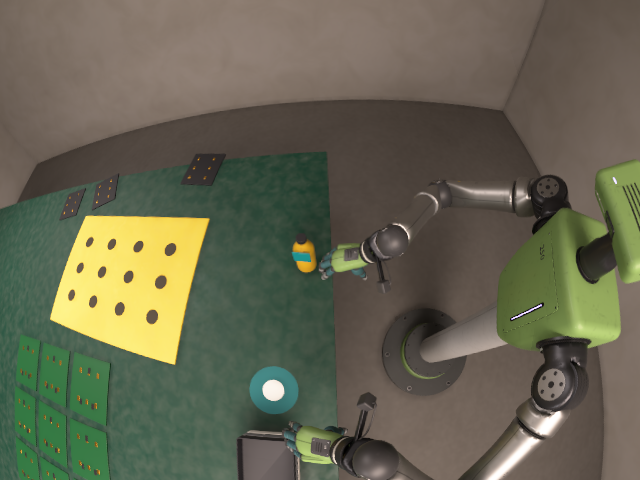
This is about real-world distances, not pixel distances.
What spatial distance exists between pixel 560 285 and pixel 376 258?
1.344 ft

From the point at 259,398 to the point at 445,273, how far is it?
1.46m

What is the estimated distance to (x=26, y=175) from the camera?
2649mm

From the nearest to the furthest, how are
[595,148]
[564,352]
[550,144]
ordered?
1. [564,352]
2. [595,148]
3. [550,144]

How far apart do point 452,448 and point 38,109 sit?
17.860ft

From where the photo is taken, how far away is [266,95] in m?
2.61

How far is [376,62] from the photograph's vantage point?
2.28 m

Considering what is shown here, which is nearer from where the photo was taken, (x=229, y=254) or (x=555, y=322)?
(x=555, y=322)

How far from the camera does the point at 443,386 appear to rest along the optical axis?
138.5 centimetres

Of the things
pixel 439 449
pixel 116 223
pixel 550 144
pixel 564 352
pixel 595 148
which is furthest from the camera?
pixel 550 144

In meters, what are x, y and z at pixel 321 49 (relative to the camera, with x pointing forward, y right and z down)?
(2.169, 0.014, -1.743)

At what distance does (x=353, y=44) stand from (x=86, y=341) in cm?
286.7

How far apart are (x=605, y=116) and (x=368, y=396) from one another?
2.52m

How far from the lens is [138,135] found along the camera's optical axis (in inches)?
106.49

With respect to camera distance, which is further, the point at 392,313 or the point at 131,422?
the point at 392,313

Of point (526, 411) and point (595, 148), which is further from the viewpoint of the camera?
point (595, 148)

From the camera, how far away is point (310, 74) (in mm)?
2414

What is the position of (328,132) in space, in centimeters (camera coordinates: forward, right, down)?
(244.6, 7.8, -98.3)

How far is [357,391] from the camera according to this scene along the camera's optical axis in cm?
145.5

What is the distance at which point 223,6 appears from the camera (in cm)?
170.0

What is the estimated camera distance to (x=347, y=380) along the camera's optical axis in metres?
1.49

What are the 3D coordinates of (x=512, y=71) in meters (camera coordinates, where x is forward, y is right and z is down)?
(2.137, 2.065, -1.808)

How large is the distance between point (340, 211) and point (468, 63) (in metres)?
2.07
